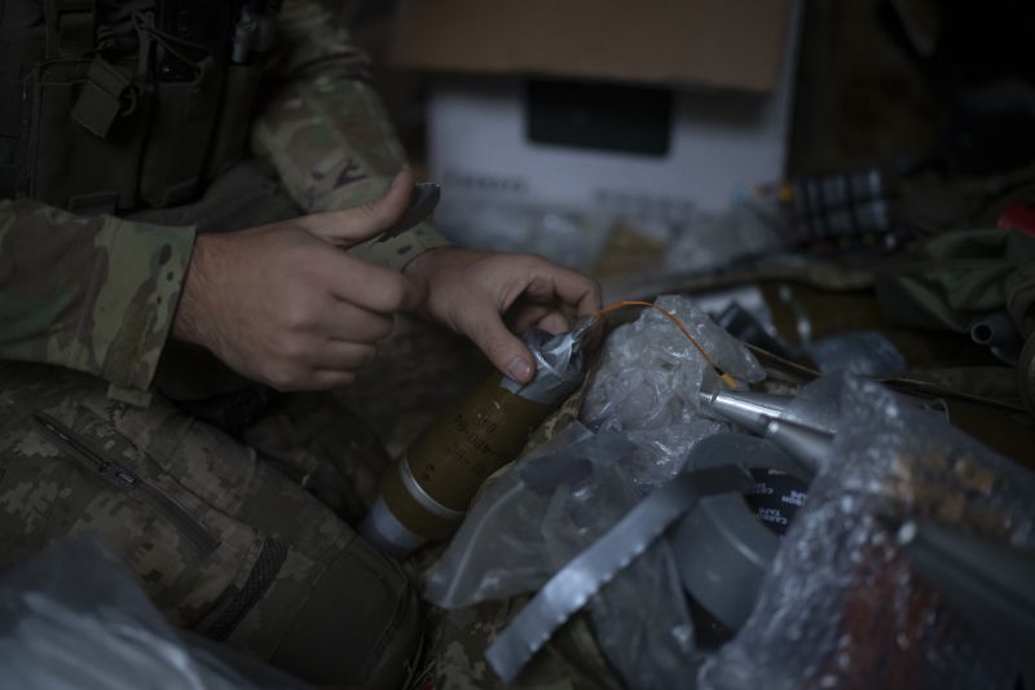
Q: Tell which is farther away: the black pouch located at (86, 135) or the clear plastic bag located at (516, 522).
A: Looking at the black pouch located at (86, 135) and the clear plastic bag located at (516, 522), the one further back is the black pouch.
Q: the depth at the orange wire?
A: By my estimate, the orange wire is 952 mm from the camera.
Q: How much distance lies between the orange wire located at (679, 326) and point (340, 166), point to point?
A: The Euclidean distance from the orange wire located at (679, 326) to point (340, 166) measures 338 mm.
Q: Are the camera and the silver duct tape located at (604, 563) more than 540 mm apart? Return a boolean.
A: True
